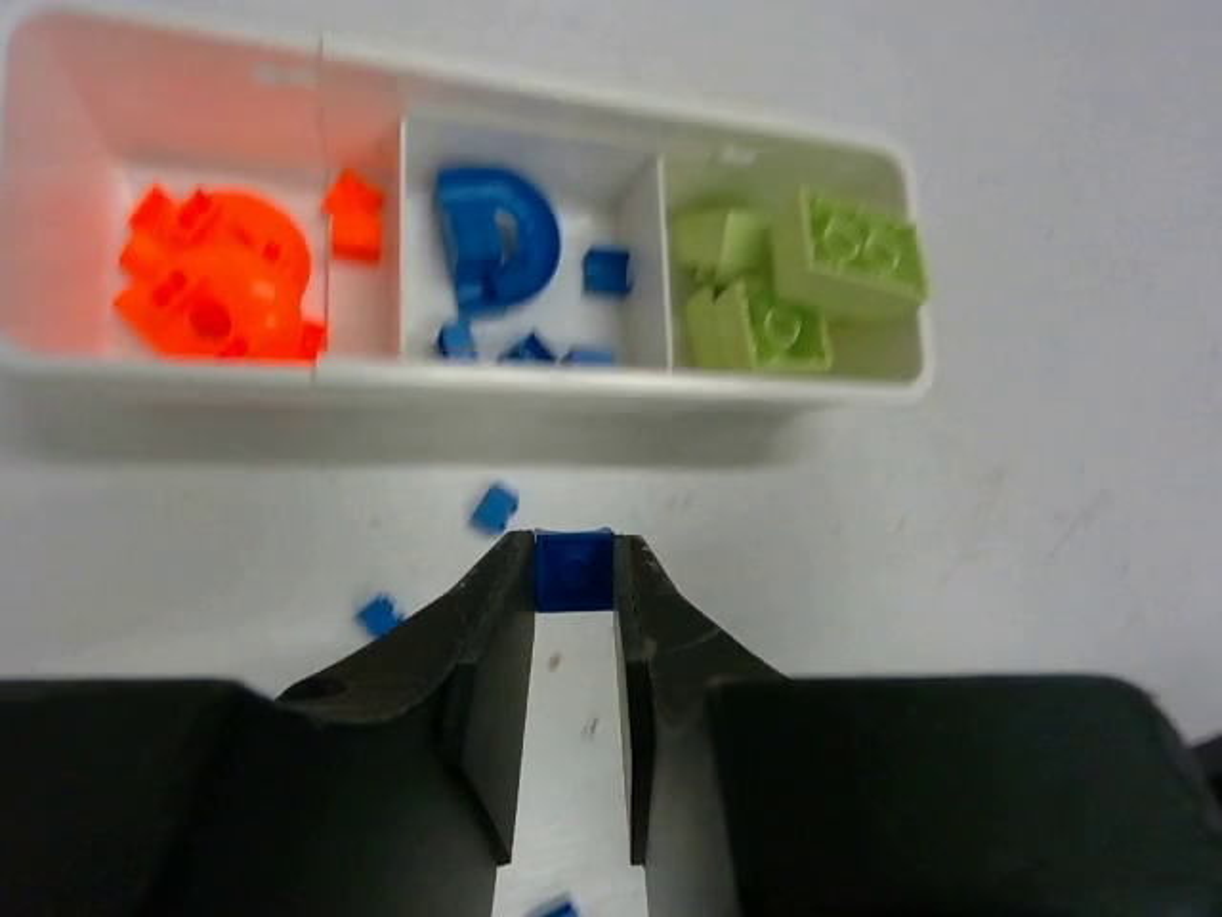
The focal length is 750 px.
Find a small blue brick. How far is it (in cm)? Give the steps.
Position in the image: (571, 568)
Edge pixels: (574, 533), (574, 610)
Span in the image = 610 - 533 = 77 px
True span ≈ 1.5 cm
Depth = focal length * true span / span in the image = 750 * 1.5 / 77 = 14.6 cm
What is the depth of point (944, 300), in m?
0.345
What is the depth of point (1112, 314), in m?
0.381
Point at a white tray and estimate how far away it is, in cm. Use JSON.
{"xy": [571, 381], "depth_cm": 21.4}
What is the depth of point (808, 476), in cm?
30.9
